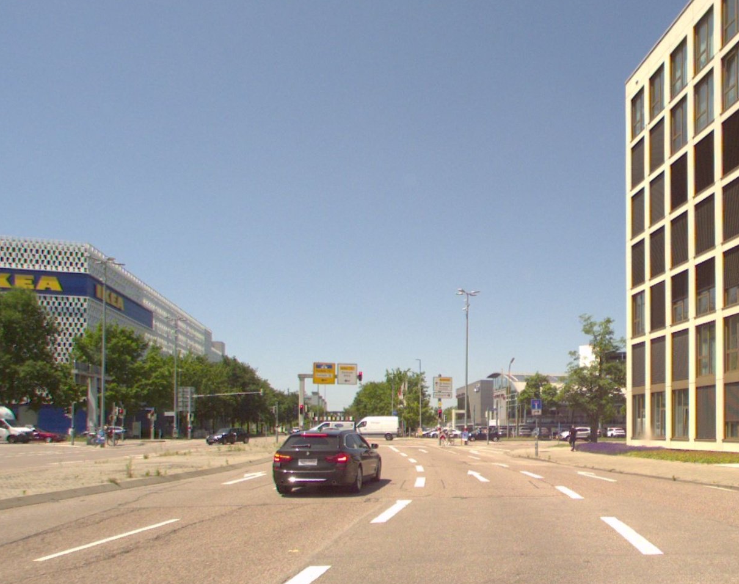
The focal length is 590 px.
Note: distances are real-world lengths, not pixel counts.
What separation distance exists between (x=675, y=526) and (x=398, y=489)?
7.62 metres

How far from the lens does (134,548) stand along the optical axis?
316 inches

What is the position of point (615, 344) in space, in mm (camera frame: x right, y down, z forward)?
(22289, 4207, 50756)

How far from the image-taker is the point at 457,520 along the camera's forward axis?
8.63 meters

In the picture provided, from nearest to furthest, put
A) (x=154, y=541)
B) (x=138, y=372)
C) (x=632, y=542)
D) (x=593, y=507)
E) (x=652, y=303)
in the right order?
(x=632, y=542), (x=154, y=541), (x=593, y=507), (x=652, y=303), (x=138, y=372)

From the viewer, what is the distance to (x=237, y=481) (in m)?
17.2

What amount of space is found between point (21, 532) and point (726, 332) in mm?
30189

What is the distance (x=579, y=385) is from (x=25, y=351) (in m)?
71.3

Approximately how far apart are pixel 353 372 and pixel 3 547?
44.9 m

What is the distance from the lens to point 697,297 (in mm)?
31425

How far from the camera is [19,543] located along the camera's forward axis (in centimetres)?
880

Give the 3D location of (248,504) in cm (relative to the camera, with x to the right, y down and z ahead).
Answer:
(-219, 391, 1148)

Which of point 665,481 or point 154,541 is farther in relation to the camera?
point 665,481

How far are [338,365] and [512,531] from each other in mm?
46037

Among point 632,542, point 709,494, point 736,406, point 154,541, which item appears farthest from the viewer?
point 736,406

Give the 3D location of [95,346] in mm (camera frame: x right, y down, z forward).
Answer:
(-33616, 7901, 88514)

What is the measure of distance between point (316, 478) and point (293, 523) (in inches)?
137

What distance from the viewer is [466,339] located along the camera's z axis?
181 ft

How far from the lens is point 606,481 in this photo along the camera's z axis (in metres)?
15.1

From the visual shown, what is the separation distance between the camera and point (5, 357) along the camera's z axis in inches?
3370

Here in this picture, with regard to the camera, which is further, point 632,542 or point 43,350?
point 43,350

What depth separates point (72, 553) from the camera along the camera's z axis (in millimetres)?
7864

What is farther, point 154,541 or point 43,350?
point 43,350
